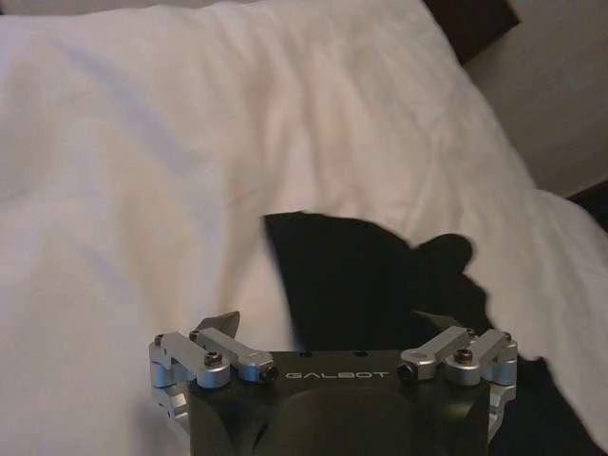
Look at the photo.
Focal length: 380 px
**Tell me the distance between pixel <44, 149> and pixel <270, 323>. I need it in mm.**
Best guess: 148 millimeters.

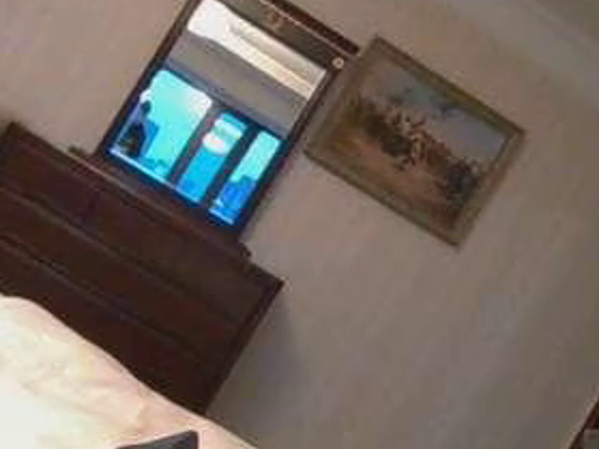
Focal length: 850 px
**Tell me the distance between pixel <13, 417> and pixel <80, 280>. I need it in mm.**
Best guess: 2075 millimeters.

